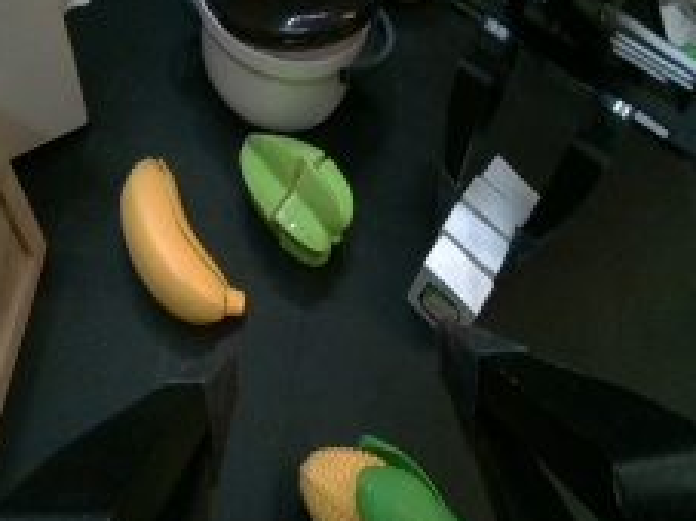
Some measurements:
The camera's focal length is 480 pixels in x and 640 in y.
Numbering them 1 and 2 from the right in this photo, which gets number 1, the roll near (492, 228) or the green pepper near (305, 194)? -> the roll
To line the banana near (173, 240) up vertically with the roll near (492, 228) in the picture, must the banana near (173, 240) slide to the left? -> no
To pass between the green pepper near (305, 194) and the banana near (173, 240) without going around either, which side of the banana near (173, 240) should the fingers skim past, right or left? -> right
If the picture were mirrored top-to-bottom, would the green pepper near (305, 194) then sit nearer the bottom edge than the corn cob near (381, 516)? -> yes
